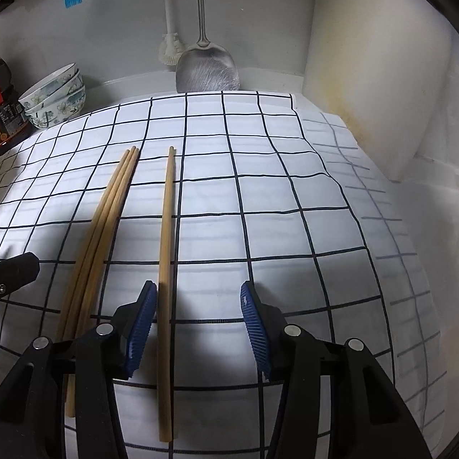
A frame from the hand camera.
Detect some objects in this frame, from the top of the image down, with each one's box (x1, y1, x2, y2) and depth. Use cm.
1. patterned ceramic bowl: [19, 63, 78, 110]; 21.0 cm
2. patterned ceramic bowl: [26, 70, 84, 115]; 25.0 cm
3. patterned ceramic bowl: [26, 85, 85, 129]; 26.2 cm
4. wooden chopstick: [157, 146, 176, 442]; 9.5 cm
5. wooden chopstick: [63, 147, 138, 339]; 11.1 cm
6. wooden chopstick: [56, 150, 130, 342]; 15.2 cm
7. blue plastic brush: [240, 282, 272, 379]; 7.9 cm

